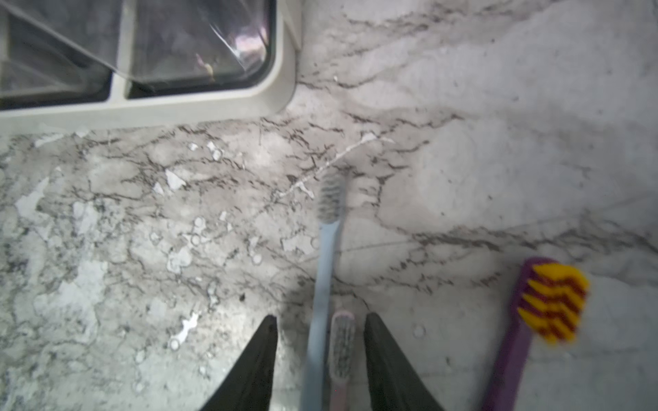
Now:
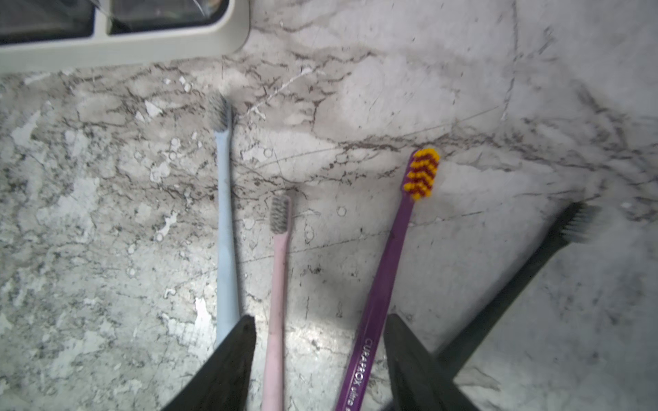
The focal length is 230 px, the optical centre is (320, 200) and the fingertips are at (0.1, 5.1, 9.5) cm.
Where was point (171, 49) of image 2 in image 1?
[200, 112]
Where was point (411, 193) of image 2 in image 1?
[542, 334]
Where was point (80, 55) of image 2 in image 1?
[95, 120]
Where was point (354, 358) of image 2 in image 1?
out of view
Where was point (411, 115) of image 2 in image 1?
[517, 201]
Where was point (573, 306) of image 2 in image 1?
out of view
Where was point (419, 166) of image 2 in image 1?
[556, 295]
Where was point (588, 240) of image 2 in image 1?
out of view
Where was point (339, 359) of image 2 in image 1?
out of view
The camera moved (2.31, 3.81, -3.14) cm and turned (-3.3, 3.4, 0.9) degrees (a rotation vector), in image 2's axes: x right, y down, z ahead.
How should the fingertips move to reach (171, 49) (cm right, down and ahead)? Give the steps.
Match in image 1: (200, 112)
Lens distortion: small, but non-square pixels can throw off triangulation
Depth ~ 13.7 cm
Right of the camera ~ -8.9 cm
Down from the camera ~ -8.3 cm
From the fingertips = (right, down, depth) - fingertips = (-8.9, -8.3, 13.7) - (0.1, 5.1, 9.5) = (-9.0, -13.4, 4.2) cm
If I closed now, would that point be between the fingertips? no
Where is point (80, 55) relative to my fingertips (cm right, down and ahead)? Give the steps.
Match in image 1: (95, 120)
Lens distortion: small, but non-square pixels can throw off triangulation
Depth ~ 14.2 cm
Right of the camera ~ -14.8 cm
Down from the camera ~ -8.3 cm
From the fingertips = (right, down, depth) - fingertips = (-14.8, -8.3, 14.2) - (0.1, 5.1, 9.5) = (-14.9, -13.4, 4.7) cm
If I closed now, would that point be between the fingertips? no
